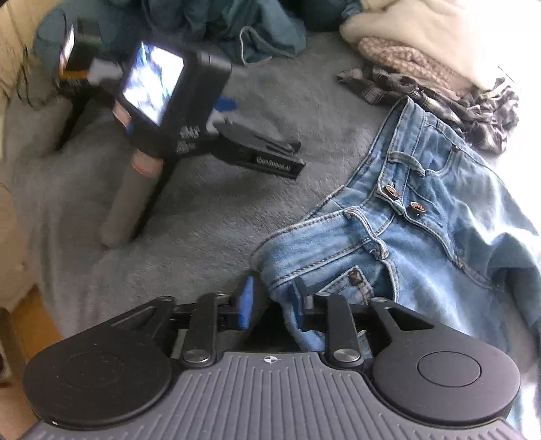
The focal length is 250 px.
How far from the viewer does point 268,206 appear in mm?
227

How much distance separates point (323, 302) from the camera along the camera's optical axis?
10.1cm

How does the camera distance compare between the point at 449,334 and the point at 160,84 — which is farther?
the point at 160,84

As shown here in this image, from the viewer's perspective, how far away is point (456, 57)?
284 millimetres

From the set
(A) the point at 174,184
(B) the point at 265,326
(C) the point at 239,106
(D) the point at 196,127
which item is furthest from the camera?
(C) the point at 239,106

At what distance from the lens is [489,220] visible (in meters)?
0.26

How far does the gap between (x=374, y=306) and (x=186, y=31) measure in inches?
15.96

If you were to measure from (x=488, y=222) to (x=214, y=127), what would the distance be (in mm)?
354

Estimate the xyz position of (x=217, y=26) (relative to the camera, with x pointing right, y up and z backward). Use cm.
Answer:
(-7.9, 28.8, -27.7)

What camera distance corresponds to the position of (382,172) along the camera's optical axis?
245mm

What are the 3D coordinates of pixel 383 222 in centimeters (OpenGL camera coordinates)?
(10.1, 0.3, -21.5)

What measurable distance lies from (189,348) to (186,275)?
0.14 meters

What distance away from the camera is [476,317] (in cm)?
19.5

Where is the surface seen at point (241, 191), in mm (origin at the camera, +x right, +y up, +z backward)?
(-27, 31, -230)

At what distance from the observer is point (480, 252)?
0.21m

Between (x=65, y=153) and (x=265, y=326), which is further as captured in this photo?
(x=65, y=153)

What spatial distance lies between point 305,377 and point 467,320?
248 millimetres

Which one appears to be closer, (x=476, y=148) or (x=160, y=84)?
(x=160, y=84)

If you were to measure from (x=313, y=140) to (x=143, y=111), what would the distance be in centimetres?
18.3

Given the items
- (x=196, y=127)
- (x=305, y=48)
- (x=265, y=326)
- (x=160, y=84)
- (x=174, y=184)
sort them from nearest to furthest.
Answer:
(x=160, y=84) < (x=196, y=127) < (x=265, y=326) < (x=174, y=184) < (x=305, y=48)

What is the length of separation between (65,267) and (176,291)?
124 millimetres

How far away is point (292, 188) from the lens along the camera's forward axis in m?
0.24

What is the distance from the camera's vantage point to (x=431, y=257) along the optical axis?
20.8cm
